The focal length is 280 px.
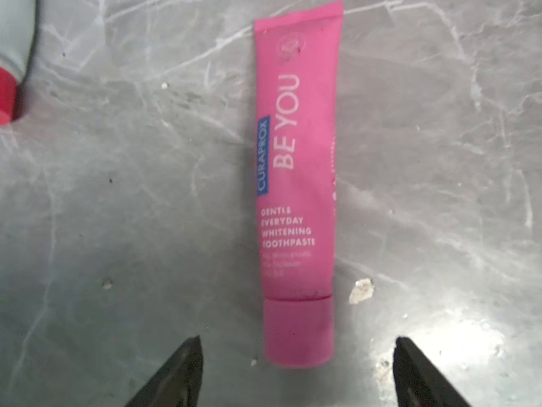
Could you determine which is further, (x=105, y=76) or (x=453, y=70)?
(x=105, y=76)

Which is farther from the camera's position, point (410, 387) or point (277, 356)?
point (277, 356)

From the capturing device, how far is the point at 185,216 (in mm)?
141

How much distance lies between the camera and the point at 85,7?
0.158m

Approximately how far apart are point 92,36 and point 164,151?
0.071 metres

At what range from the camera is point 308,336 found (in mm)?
110

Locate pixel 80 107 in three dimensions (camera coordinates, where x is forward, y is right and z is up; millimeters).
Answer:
(153, -95, 46)

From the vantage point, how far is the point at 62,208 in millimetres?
149

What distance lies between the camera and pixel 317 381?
12.6cm

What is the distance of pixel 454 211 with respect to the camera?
0.124m

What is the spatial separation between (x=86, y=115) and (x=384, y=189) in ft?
0.506

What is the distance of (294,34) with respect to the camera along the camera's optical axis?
124 mm

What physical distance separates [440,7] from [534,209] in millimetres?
109

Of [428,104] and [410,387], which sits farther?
[428,104]

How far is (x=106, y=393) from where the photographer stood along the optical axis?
0.453 feet

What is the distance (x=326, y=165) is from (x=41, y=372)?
15.7cm

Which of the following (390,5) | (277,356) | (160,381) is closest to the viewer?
(160,381)

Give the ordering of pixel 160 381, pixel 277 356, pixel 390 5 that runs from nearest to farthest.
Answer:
pixel 160 381
pixel 277 356
pixel 390 5

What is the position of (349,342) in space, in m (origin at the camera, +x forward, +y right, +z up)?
(0.126, 0.037, -0.060)

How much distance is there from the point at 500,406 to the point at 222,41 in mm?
212

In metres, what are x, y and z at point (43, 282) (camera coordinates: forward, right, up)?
(0.147, -0.106, -0.035)

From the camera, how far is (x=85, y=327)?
0.466ft

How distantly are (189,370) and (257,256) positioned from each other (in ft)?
0.173
